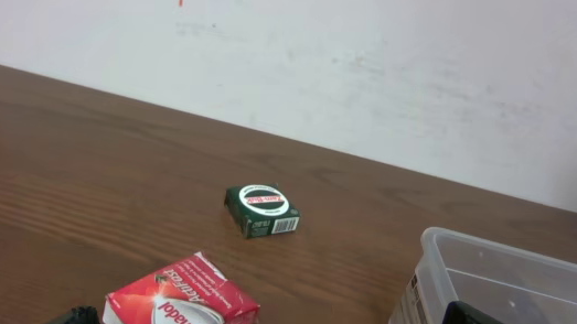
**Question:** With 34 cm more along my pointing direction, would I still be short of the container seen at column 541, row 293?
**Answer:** no

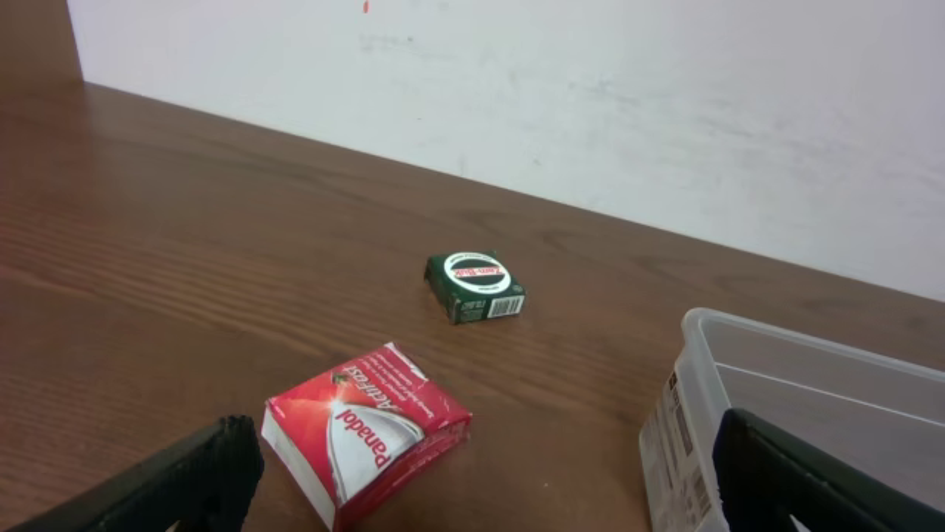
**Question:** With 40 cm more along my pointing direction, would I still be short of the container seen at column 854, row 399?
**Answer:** no

